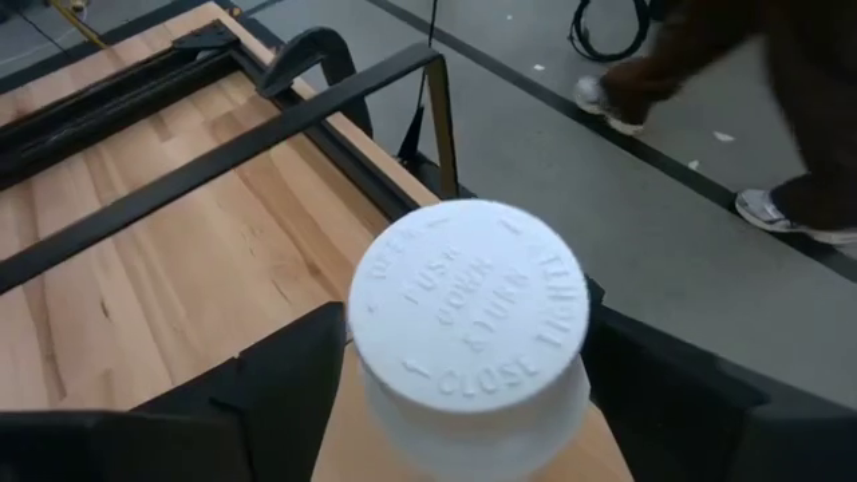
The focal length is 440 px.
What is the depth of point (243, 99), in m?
0.444
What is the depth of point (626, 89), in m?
1.344
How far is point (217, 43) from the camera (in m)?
0.466
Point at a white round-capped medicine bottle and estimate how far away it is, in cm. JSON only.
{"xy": [469, 328], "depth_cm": 8.8}
